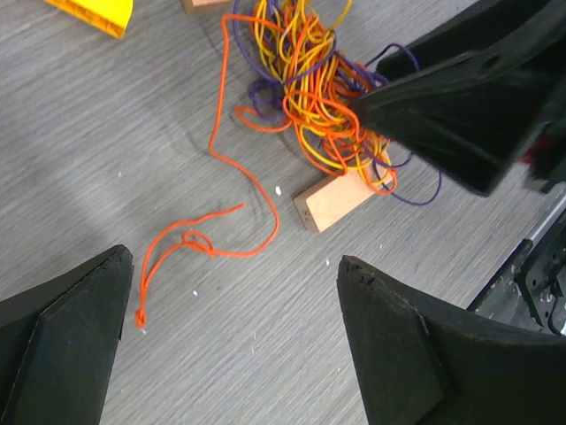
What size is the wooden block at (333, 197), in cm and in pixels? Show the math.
Real size ≈ 4.8 cm
Edge pixels: (302, 218), (361, 179)
Size in pixels = √((361 − 302)² + (218 − 179)²) = 71 px
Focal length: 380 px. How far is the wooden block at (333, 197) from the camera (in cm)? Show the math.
Distance from the camera = focal length × real size / size in pixels = 380 × 4.8 / 71 = 25.7 cm
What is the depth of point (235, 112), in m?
0.227
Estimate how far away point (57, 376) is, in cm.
8.9
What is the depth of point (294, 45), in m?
0.200
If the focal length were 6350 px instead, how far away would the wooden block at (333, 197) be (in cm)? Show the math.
Distance from the camera = focal length × real size / size in pixels = 6350 × 4.8 / 71 = 429.3 cm
